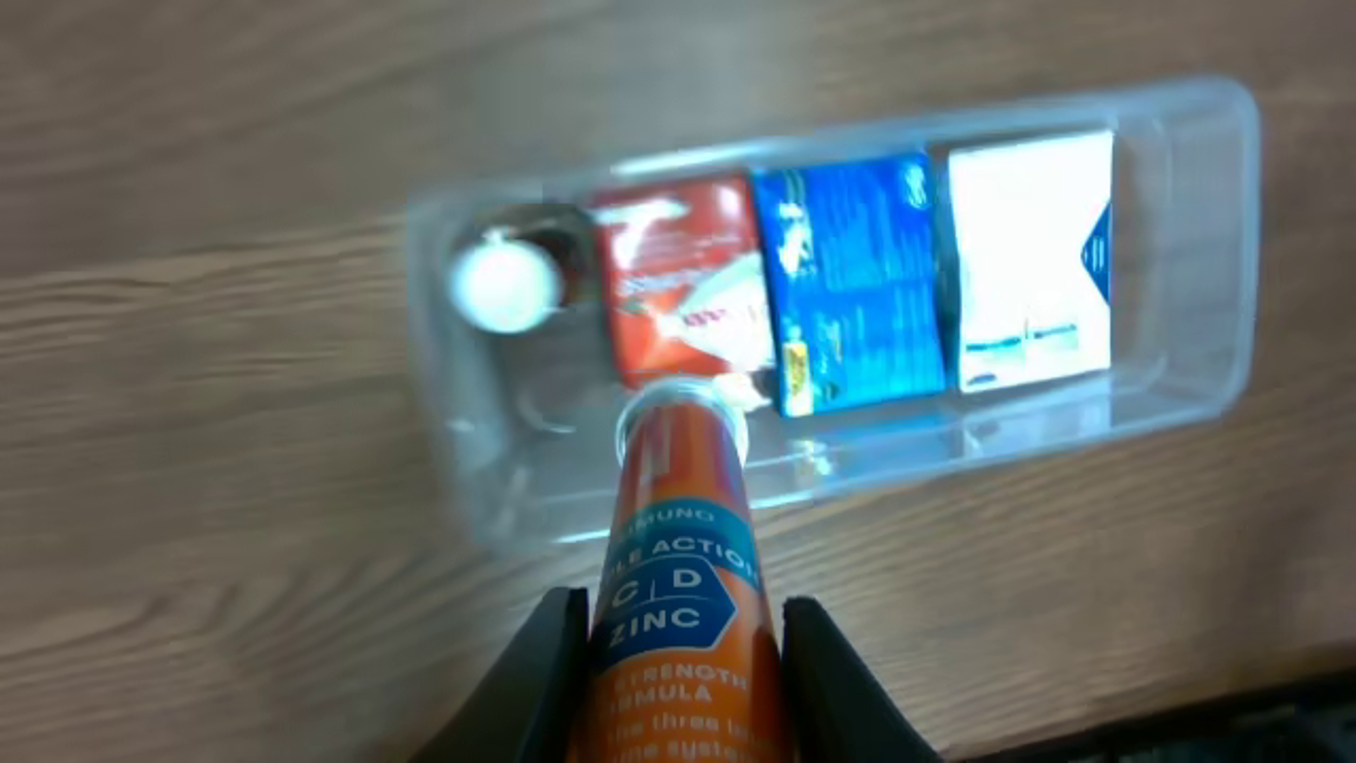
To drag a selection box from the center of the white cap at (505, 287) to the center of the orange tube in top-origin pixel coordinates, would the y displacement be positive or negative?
positive
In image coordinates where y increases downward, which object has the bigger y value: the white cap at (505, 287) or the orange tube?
the orange tube
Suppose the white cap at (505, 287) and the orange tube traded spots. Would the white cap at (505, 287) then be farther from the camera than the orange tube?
no
